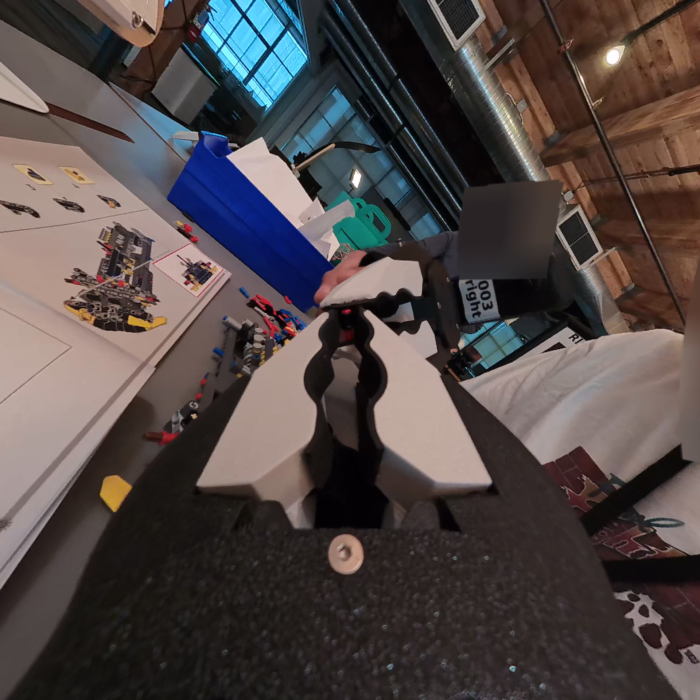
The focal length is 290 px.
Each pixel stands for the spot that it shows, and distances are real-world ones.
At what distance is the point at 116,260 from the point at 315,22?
7.187 meters

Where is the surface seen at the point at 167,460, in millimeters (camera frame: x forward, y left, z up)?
(69, 43, -26)

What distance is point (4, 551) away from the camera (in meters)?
0.093

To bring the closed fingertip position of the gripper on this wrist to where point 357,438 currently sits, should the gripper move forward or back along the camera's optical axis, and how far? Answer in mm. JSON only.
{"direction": "forward", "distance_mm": 225}

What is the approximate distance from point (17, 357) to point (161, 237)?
25.8cm

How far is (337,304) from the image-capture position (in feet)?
0.455

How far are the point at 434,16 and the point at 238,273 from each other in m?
3.701

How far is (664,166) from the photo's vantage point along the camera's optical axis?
2828 mm

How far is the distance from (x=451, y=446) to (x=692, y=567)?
260 mm

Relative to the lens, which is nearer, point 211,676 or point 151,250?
point 211,676

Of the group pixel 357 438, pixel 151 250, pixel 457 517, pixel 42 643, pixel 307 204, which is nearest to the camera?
pixel 457 517

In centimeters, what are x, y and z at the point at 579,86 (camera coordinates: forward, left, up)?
(228.8, -178.8, 204.9)

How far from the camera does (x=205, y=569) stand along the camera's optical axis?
0.048m

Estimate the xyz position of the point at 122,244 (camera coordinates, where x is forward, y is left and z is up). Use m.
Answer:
(0.266, 0.206, 0.096)

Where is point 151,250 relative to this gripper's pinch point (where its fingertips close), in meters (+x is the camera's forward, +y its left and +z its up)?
(0.141, 0.199, 0.085)

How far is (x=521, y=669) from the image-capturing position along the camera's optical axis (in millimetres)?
39

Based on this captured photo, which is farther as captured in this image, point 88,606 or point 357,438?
point 357,438

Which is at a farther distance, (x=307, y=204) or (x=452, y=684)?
(x=307, y=204)

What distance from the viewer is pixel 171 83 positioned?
3.785 meters

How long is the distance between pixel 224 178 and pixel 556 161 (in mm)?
4311

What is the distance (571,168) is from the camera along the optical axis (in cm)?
373.3

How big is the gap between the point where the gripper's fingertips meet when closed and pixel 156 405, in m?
0.138

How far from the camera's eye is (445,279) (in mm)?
243

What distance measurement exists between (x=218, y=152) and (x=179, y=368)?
493 millimetres

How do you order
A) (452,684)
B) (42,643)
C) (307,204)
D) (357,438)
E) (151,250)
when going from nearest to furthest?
(452,684)
(42,643)
(151,250)
(357,438)
(307,204)

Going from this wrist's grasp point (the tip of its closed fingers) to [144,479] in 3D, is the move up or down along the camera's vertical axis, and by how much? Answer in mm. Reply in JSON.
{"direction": "down", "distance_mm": 44}

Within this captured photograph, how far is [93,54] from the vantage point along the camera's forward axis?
3.073 meters
